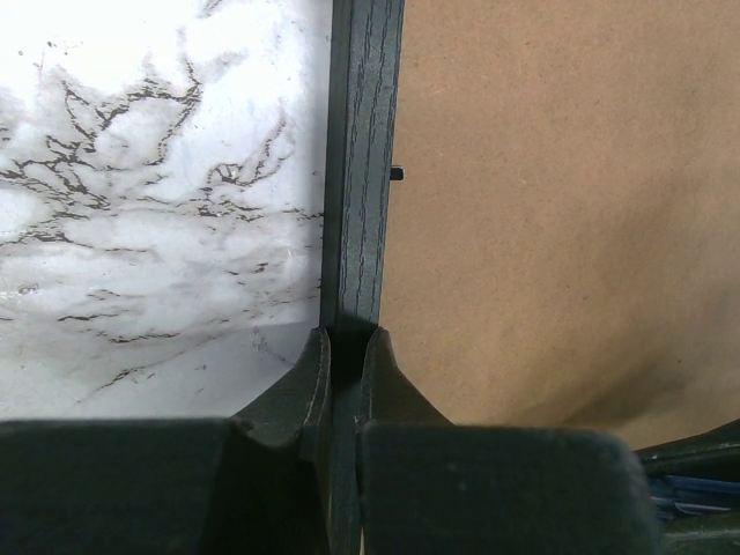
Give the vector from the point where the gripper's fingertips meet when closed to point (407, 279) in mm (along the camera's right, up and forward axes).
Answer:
(18, 20, 0)

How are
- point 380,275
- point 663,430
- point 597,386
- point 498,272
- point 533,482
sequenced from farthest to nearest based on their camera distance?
point 663,430 → point 597,386 → point 498,272 → point 380,275 → point 533,482

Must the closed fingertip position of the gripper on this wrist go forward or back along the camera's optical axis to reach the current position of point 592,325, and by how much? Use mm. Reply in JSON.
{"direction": "forward", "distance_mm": 44}

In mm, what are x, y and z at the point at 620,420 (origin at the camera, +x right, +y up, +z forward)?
(124, -69, 227)

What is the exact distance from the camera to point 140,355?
131mm

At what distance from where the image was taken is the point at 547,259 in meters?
0.171

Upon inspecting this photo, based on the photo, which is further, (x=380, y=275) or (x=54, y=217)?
(x=380, y=275)

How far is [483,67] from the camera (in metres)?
0.136

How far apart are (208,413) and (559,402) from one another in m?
0.148

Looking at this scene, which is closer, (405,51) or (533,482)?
(533,482)

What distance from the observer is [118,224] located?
0.389 ft

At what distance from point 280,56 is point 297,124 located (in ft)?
0.059

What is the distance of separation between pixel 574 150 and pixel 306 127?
0.095 m

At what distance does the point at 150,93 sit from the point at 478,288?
117 millimetres

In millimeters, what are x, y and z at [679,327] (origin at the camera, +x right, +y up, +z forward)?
(151, -22, 221)

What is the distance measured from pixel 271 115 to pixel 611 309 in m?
0.160

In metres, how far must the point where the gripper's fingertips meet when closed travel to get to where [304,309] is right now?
0.019

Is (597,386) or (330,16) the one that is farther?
(597,386)

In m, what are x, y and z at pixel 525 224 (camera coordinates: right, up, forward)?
(0.054, 0.021, 0.162)

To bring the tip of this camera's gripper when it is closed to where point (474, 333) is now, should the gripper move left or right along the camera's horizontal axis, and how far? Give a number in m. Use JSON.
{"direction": "right", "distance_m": 0.044}

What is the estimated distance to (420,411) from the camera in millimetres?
83

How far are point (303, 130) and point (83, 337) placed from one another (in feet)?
0.276

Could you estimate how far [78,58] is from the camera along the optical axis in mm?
105

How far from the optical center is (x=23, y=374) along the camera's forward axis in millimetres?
120

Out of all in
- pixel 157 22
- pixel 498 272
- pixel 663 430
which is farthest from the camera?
pixel 663 430

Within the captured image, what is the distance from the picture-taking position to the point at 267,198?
133mm

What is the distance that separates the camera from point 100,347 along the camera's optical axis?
0.126 metres
